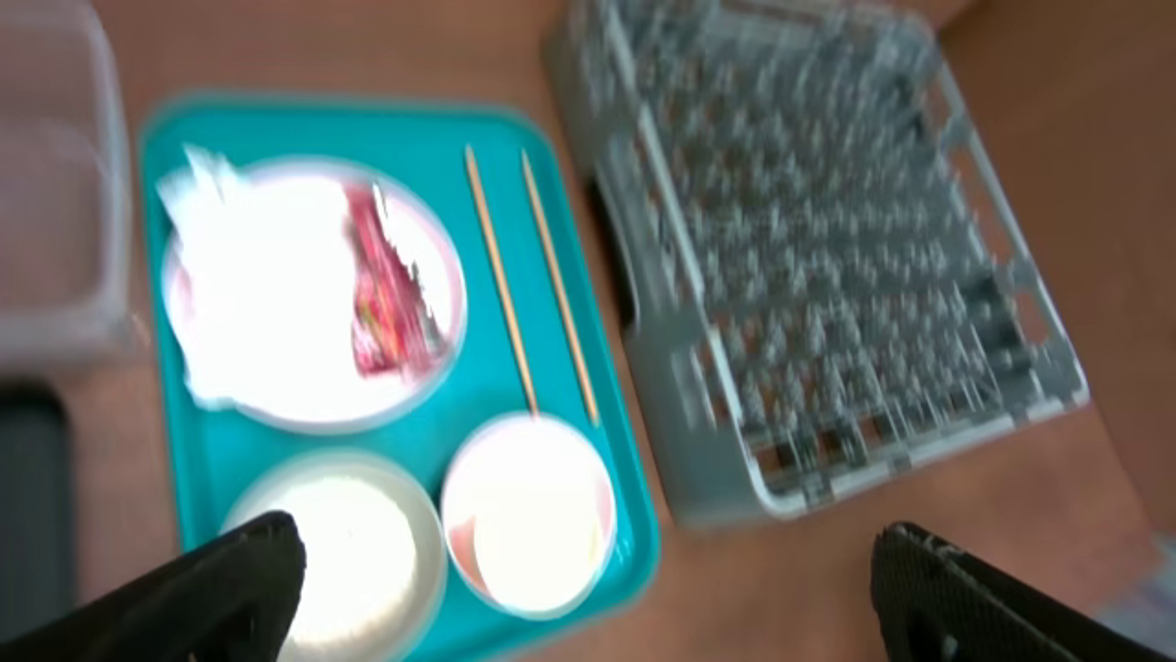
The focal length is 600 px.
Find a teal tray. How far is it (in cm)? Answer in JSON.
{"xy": [407, 140], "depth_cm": 48.1}
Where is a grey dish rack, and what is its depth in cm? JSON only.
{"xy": [848, 342], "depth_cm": 61.1}
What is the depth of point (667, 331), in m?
0.471
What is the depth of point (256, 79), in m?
0.446
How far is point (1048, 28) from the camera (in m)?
0.807
